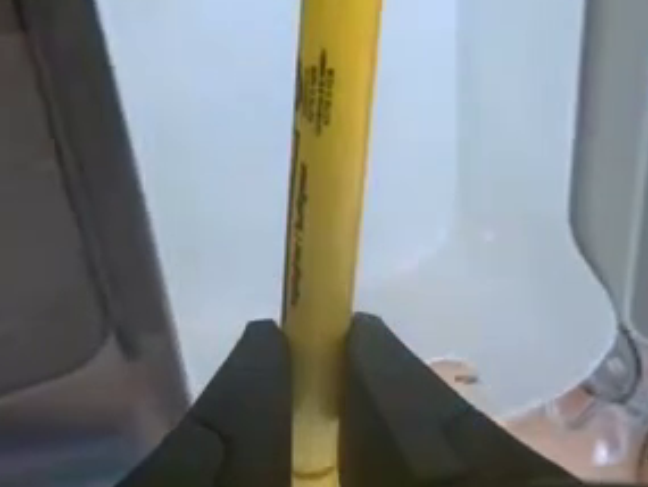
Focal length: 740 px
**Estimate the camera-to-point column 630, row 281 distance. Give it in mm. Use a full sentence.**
Looking through the camera, point column 630, row 281 is about 239 millimeters away.

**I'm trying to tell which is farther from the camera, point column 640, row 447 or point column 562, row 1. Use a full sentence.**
Between point column 562, row 1 and point column 640, row 447, the one that lies farther from the camera is point column 640, row 447.

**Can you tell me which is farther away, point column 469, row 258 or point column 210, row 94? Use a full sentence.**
Ranking point column 469, row 258 and point column 210, row 94 by depth, the farther comes out as point column 469, row 258.

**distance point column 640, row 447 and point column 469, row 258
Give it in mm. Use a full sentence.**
Measured point to point, point column 640, row 447 and point column 469, row 258 are 228 millimeters apart.

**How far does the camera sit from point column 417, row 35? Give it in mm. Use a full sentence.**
In this image, the depth of point column 417, row 35 is roughly 255 millimeters.

